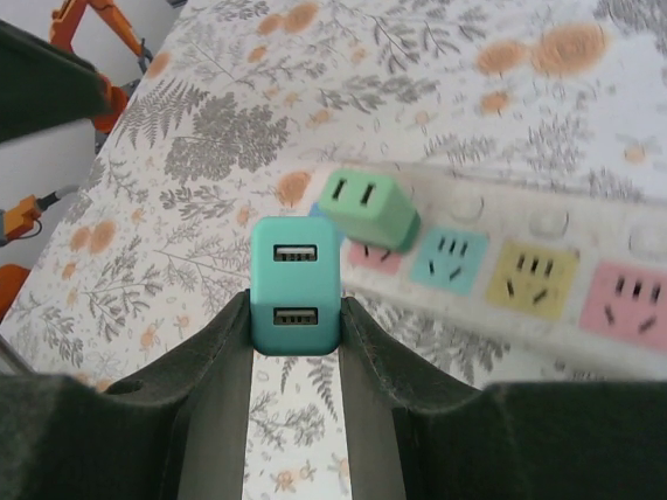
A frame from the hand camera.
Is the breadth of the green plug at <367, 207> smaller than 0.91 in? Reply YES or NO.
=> NO
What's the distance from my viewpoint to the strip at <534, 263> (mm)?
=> 222 mm
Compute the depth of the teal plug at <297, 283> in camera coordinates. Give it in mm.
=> 130 mm
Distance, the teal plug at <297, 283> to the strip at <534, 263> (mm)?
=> 147 mm
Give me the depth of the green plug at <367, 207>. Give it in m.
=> 0.230 m
